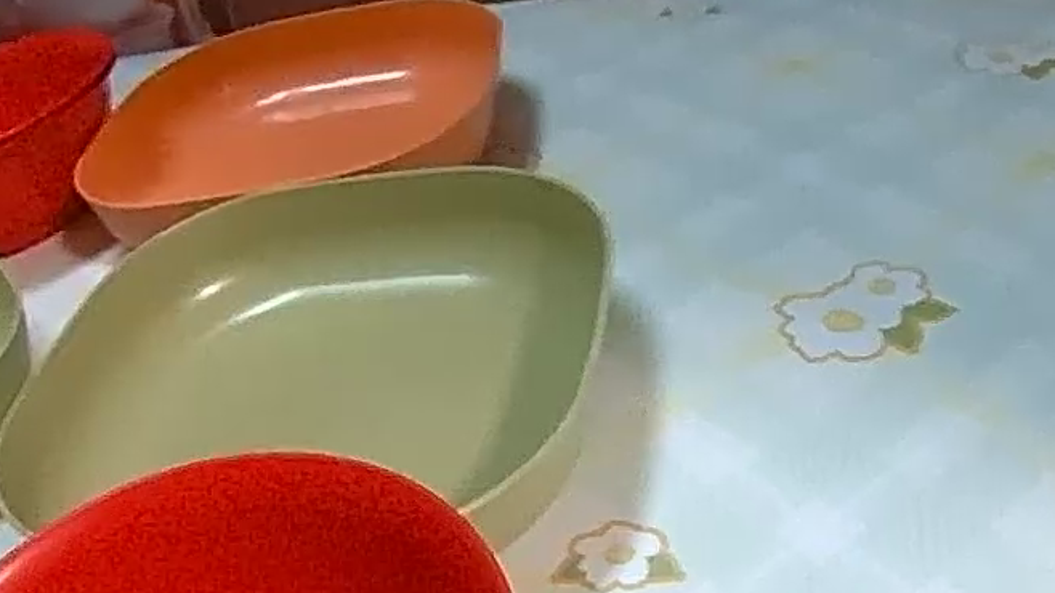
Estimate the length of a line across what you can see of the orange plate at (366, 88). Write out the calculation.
Real size ≈ 15.6 cm
Opposite edges: (81, 161), (499, 62)
Size in pixels = √((499 - 81)² + (161 - 62)²) = 430 px
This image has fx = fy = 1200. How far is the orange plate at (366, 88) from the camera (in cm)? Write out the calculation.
Distance = focal length · real size / size in pixels = 1200 · 15.6 / 430 = 43.5 cm
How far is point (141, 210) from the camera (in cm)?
36.2
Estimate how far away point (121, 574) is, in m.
0.201
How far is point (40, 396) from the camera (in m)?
0.299
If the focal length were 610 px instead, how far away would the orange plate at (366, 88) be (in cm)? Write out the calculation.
Distance = focal length · real size / size in pixels = 610 · 15.6 / 430 = 22.1 cm
